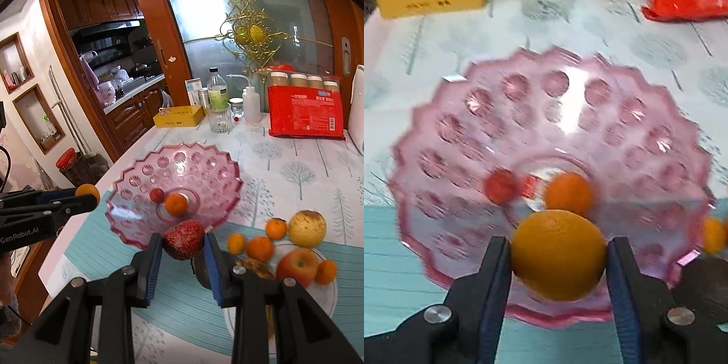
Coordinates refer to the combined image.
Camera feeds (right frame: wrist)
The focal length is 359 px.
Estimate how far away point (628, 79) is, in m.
0.362
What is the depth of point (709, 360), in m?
0.062
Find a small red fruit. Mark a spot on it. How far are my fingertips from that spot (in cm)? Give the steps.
Where the fingertips would meet: pixel (553, 251), depth ~ 13.1 cm
Small red fruit: pixel (501, 186), depth ~ 32.1 cm
Ahead = object depth - fingertip depth = 32.1 - 13.1 = 19.0 cm
Right of the fingertips ~ -4.7 cm
Down from the fingertips ~ -1.0 cm
Total distance = sqrt(ahead**2 + right**2 + down**2) = sqrt(19.0**2 + (-4.7)**2 + (-1.0)**2) = 19.6 cm
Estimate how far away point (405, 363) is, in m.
0.061
